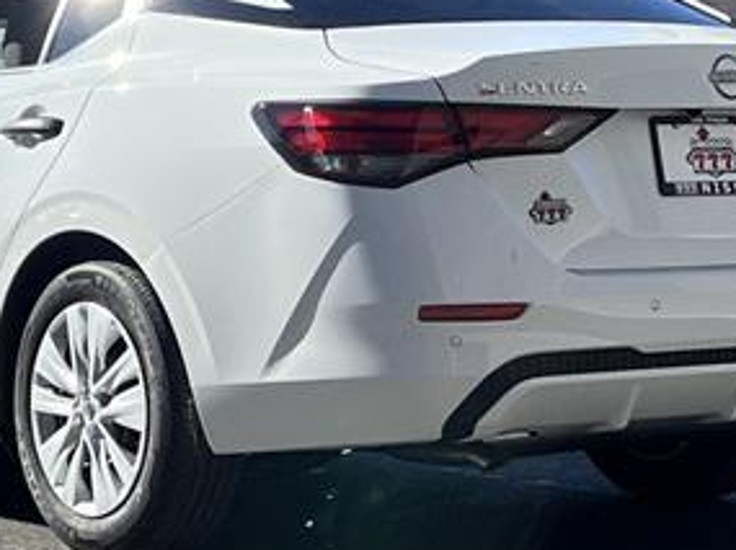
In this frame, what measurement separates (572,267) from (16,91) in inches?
64.5

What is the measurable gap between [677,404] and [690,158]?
0.56m

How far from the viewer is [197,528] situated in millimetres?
5952

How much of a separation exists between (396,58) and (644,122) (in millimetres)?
578

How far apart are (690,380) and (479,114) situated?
786 millimetres

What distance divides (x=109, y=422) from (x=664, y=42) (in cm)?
159

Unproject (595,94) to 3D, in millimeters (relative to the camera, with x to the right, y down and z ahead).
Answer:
(505, -403, 5605)

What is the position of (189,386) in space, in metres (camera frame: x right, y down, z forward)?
(-0.41, 0.26, 5.76)

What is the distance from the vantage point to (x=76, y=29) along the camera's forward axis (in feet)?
21.1

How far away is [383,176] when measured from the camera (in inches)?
215

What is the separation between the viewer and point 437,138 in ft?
18.0

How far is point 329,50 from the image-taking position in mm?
5743

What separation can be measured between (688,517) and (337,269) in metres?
1.83

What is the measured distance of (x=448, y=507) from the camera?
23.0ft

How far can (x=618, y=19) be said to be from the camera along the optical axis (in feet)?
20.8

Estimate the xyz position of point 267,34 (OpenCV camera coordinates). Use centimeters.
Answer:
(-24, -57, 590)

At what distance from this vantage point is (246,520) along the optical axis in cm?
680

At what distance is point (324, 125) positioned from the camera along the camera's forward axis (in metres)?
5.51
